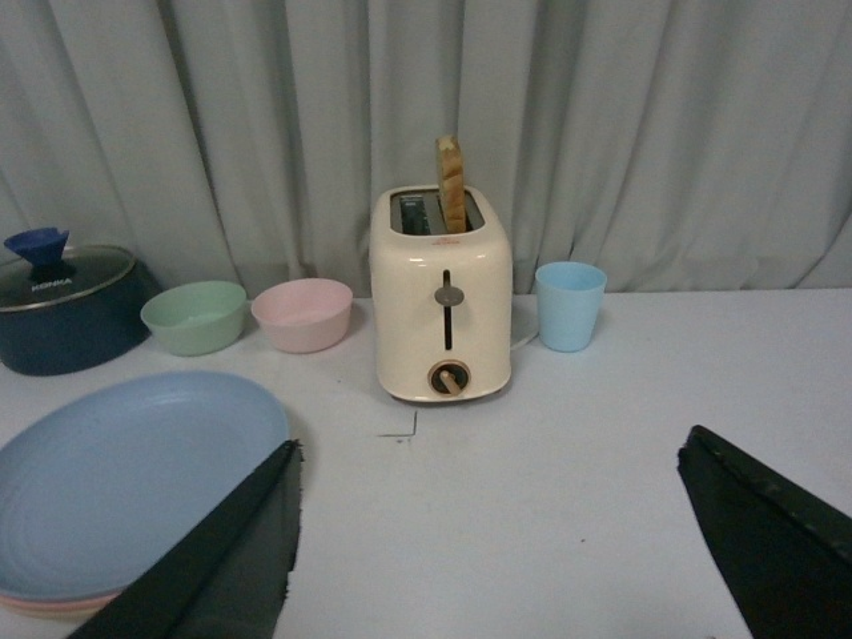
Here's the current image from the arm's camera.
**In camera terms, does the TCP go up or down to point at the blue plate seen at (111, 478)?**
down

**With 0.1m more along my pointing direction, would I still be short of the blue plate seen at (111, 478)? Yes or no?**
yes

**Check: the blue plate seen at (111, 478) lies to the left of the end effector? Yes or no?**
yes

